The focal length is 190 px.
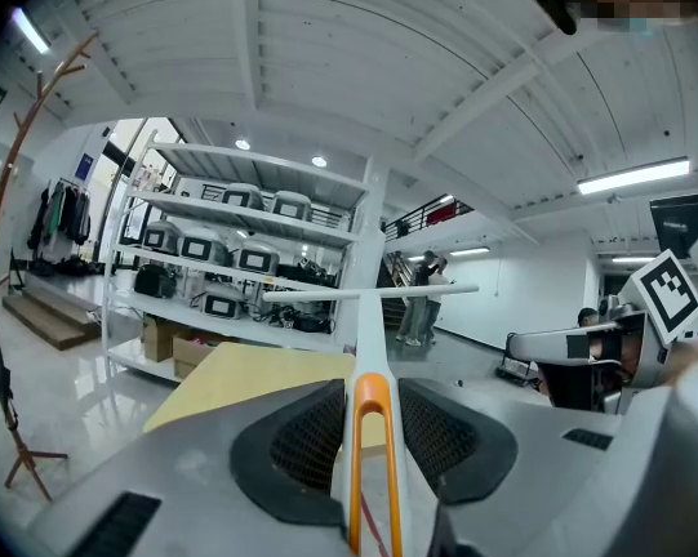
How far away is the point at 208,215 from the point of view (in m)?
1.46

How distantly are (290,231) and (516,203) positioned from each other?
3262 mm

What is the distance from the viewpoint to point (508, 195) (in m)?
2.24

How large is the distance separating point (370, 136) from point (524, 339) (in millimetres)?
2440

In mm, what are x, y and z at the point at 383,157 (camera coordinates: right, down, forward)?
(365, -1346, 1960)

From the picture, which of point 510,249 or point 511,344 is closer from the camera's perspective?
point 511,344

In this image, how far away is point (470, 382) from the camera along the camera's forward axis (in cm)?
224.0

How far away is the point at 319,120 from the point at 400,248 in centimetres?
459.5

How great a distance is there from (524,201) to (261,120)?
3666 millimetres

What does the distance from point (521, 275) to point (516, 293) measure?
15.98 inches

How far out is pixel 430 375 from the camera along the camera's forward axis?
2.36m

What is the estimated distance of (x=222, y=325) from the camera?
4.097 feet

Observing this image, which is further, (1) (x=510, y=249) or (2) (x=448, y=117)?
(1) (x=510, y=249)

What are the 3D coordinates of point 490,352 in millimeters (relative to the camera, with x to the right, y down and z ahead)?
(3083, 1623, 3467)

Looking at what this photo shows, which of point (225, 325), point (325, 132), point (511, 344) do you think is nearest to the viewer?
point (511, 344)

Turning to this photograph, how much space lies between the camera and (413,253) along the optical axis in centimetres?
589.5

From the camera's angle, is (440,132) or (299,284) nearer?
(299,284)

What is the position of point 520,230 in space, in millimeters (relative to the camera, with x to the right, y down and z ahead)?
(2953, -882, 2630)

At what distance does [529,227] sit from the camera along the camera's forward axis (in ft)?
8.86

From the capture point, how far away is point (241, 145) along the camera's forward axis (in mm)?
4938

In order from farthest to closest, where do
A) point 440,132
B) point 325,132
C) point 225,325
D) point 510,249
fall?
point 510,249 > point 325,132 > point 440,132 > point 225,325

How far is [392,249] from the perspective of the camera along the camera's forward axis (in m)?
6.24

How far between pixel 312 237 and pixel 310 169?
58.2cm
